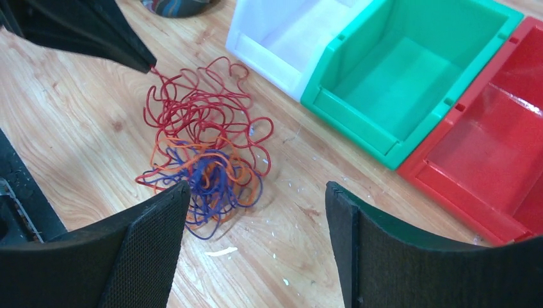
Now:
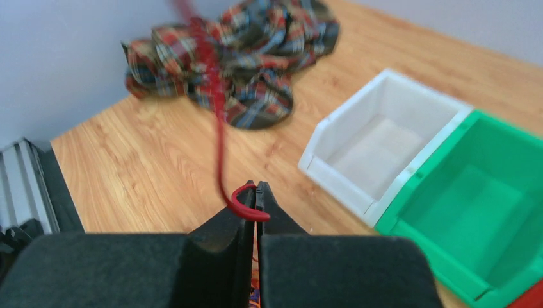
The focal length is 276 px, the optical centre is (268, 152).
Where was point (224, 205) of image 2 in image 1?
[153, 96]
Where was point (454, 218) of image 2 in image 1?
[382, 90]
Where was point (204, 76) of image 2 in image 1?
out of view
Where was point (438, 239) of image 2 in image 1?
[365, 110]
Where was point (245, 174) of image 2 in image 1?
[175, 64]
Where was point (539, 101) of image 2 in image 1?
out of view
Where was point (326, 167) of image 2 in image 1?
[252, 44]
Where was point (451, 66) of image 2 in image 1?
out of view
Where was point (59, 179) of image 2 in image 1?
out of view
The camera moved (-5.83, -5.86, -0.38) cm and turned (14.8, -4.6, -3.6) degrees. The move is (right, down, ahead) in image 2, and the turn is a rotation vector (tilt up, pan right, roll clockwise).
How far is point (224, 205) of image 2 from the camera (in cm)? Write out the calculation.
In image 1: (153, 96)
Lens distortion: small
Without the rotation = (153, 96) rotated by (-14.8, 4.6, 3.6) degrees = (182, 163)
Parallax in x = 182 - 224 = -42 px
Pixels from centre = 182 - 268 = -86 px
Depth = (focal length * move right - pixels from centre * move ahead) / parallax = (276 * (-5.83) - (-86) * (-0.38)) / (-42) = (-1609.08 - 32.68) / (-42) = -1641.76 / (-42) = 39.1 cm
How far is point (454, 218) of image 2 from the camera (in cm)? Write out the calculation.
In image 1: (382, 90)
Lens distortion: small
Without the rotation = (382, 90) rotated by (-14.8, 4.6, 3.6) degrees = (408, 169)
Parallax in y = 169 - 218 = -49 px
Pixels from centre = 169 - 152 = 17 px
Depth = (focal length * move down - pixels from centre * move ahead) / parallax = (276 * (-5.86) - 17 * (-0.38)) / (-49) = (-1617.36 - (-6.46)) / (-49) = -1610.9 / (-49) = 32.9 cm
